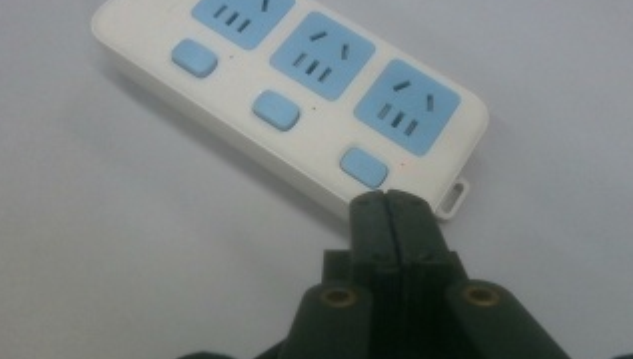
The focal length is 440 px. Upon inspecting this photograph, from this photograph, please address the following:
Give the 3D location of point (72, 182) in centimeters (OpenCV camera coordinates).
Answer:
(-10.7, 0.2, 20.0)

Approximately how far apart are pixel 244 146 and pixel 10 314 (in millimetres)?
116

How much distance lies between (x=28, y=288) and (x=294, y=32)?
0.153 metres

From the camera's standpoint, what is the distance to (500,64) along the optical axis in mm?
219

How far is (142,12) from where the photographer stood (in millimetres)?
194

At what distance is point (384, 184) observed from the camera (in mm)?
167

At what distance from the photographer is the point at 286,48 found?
18.7 cm

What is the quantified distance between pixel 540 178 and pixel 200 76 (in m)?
0.159

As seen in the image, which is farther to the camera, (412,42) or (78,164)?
(412,42)

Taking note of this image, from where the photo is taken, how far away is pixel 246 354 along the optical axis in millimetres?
174

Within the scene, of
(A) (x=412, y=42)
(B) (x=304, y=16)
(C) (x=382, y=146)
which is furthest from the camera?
(A) (x=412, y=42)

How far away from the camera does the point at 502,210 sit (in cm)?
19.3

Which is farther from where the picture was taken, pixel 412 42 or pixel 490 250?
pixel 412 42

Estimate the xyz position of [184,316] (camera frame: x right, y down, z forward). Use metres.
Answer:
(-0.054, 0.056, 0.179)

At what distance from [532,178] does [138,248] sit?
0.180 metres

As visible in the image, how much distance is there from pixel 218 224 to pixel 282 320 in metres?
0.050

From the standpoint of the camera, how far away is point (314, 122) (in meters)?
0.175

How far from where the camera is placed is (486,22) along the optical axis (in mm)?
227

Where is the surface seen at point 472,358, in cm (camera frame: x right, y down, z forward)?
(2.2, 2.6, 6.0)

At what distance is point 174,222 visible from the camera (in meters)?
0.193

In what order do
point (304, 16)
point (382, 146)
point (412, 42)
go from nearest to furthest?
point (382, 146), point (304, 16), point (412, 42)

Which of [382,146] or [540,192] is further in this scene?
[540,192]

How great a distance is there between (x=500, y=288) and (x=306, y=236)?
123mm
